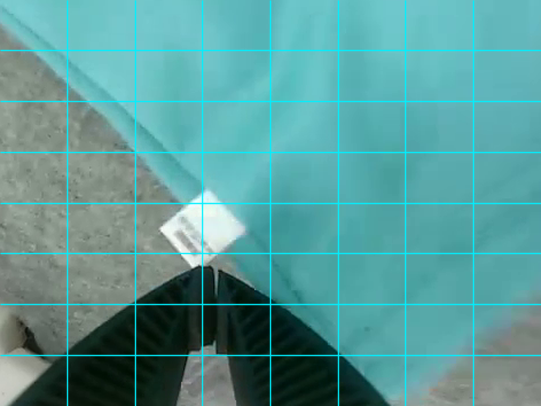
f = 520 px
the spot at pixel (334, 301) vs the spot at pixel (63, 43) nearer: spot at pixel (63, 43)
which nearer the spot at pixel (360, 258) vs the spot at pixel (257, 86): spot at pixel (257, 86)
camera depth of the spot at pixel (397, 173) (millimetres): 129
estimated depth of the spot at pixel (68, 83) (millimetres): 131
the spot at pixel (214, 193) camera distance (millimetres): 138
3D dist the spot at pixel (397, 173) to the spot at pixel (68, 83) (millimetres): 87
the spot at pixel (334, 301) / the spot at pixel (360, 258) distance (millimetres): 15
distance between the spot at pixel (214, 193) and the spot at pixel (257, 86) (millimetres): 32
